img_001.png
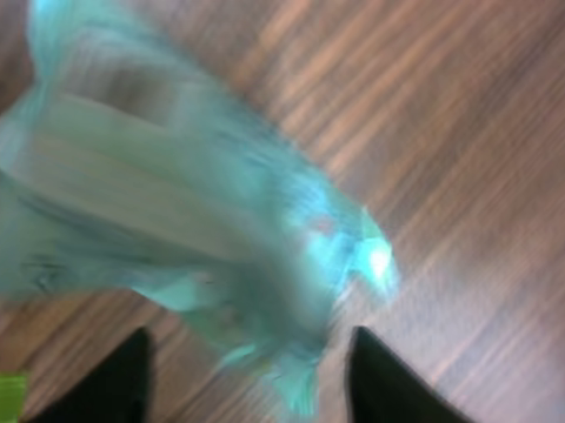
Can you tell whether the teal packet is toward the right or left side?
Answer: Left
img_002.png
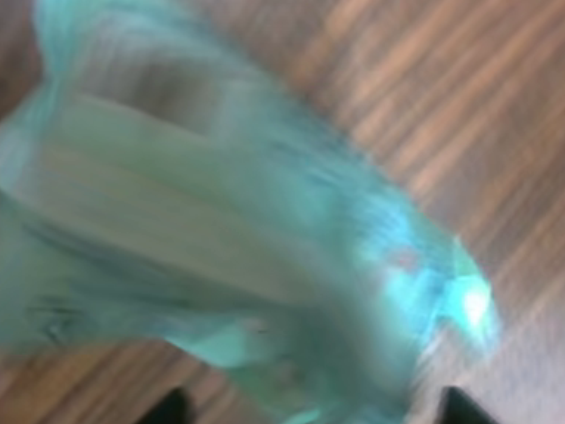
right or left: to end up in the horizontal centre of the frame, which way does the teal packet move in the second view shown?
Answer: Right
